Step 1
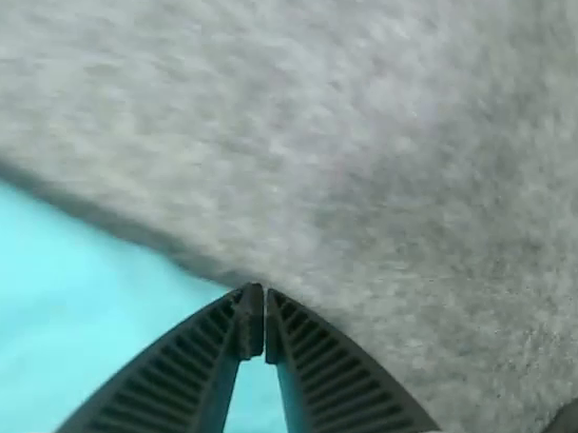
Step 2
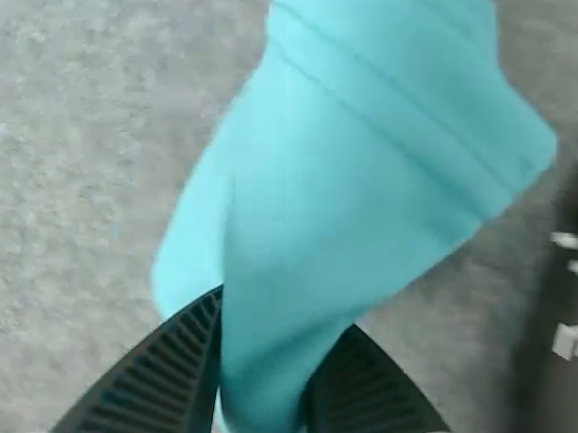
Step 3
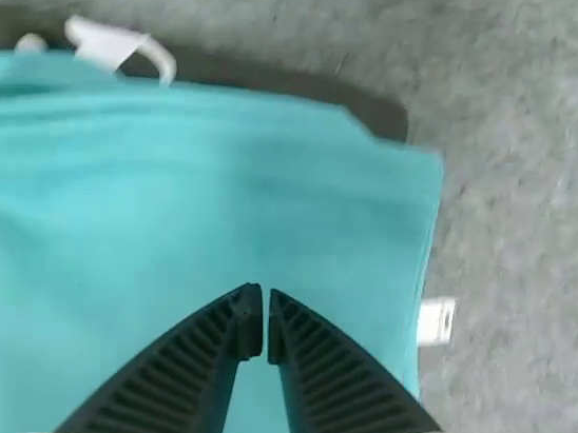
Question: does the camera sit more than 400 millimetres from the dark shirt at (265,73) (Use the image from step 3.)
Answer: No.

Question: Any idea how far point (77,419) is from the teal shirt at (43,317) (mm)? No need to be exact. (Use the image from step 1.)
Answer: 104 millimetres.

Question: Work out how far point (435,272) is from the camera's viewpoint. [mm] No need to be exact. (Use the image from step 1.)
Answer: 185 millimetres.

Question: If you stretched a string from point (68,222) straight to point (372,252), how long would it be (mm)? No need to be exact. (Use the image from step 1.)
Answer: 111 millimetres.

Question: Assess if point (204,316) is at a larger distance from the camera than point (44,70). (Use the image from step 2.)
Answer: No.

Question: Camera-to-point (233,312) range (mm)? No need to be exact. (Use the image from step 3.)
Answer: 120 millimetres.

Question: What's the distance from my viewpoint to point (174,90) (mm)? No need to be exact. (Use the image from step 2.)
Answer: 223 millimetres.

